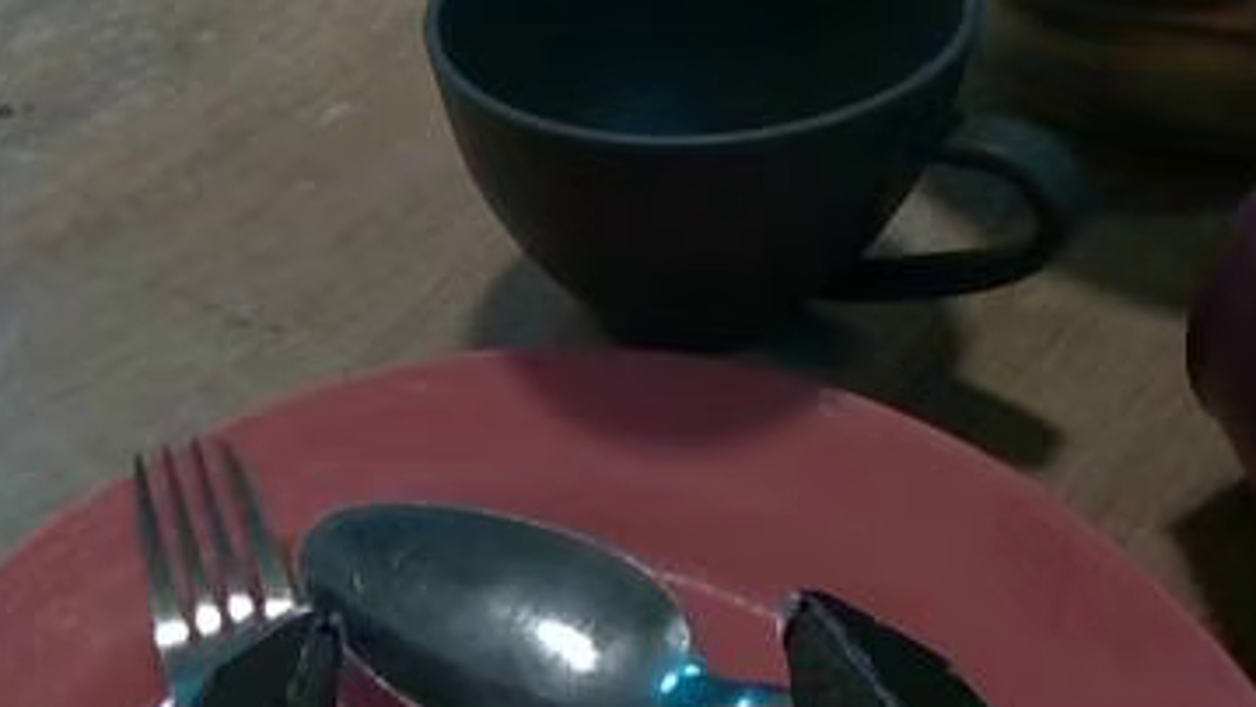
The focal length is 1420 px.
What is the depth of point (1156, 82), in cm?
28.0
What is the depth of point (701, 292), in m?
0.253
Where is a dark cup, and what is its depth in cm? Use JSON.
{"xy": [648, 78], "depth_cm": 29.7}
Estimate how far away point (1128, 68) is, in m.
0.281
